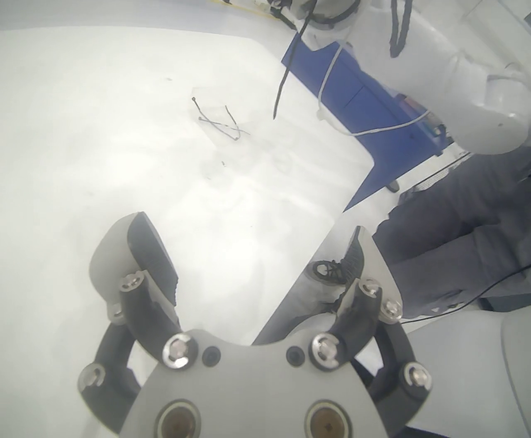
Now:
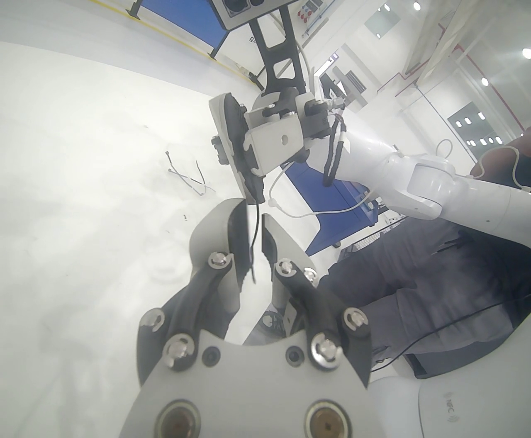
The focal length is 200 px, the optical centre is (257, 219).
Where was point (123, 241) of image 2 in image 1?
[167, 190]
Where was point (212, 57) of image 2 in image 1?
[227, 2]
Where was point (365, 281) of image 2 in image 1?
[434, 222]
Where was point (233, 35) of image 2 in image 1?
out of view
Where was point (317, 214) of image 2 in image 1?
[371, 150]
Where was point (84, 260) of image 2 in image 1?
[135, 210]
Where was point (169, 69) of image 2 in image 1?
[188, 27]
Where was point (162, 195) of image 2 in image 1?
[197, 144]
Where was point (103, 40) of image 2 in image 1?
[119, 15]
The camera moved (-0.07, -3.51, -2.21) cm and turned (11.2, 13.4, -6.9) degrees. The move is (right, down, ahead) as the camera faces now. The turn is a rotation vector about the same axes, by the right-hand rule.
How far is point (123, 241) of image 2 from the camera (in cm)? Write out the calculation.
Same point in image 1: (167, 190)
Lens distortion: small
Without the rotation = (167, 190) rotated by (-11.2, -13.4, 6.9) degrees = (107, 213)
Parallax in y = 213 - 241 = -28 px
Pixels from centre = 213 - 219 = -6 px
Depth = (focal length * move down - pixels from centre * move ahead) / parallax = (200 * (-3.51) - (-6) * (-2.21)) / (-28) = (-702 - 13.26) / (-28) = -715.26 / (-28) = 25.5 cm
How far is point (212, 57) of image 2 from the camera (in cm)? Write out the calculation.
Same point in image 1: (227, 2)
Lens distortion: too large to triangulate
Estimated depth: about 321.6 cm
